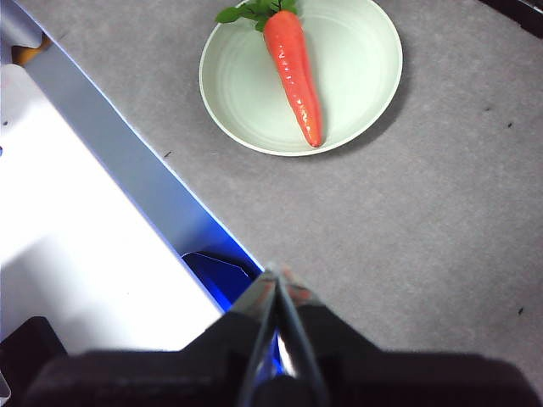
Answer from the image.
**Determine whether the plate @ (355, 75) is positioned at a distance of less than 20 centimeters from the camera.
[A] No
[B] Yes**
[A] No

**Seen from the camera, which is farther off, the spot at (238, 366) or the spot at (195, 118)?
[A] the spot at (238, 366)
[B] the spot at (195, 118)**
[B] the spot at (195, 118)

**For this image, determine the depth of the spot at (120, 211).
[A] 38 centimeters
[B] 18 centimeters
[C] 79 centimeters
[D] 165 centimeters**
[A] 38 centimeters

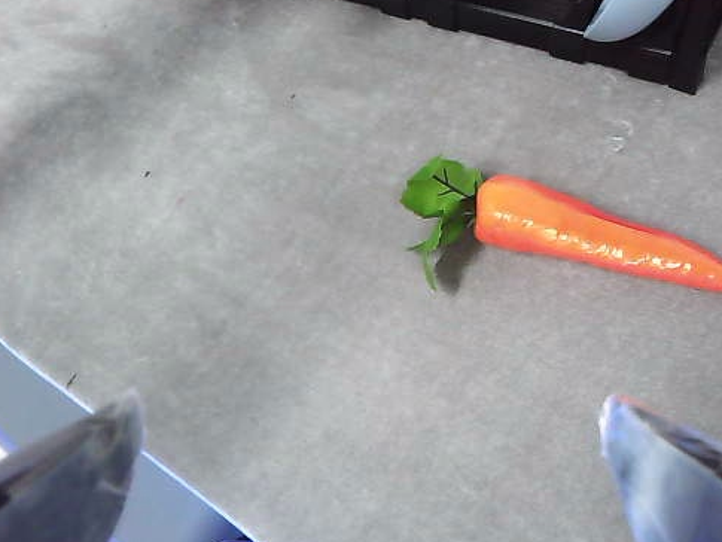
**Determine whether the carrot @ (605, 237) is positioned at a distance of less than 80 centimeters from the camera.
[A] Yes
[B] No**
[A] Yes

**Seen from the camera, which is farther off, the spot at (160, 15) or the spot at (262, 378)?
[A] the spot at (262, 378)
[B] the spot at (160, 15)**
[B] the spot at (160, 15)

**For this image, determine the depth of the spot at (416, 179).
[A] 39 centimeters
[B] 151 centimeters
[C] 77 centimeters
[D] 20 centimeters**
[A] 39 centimeters

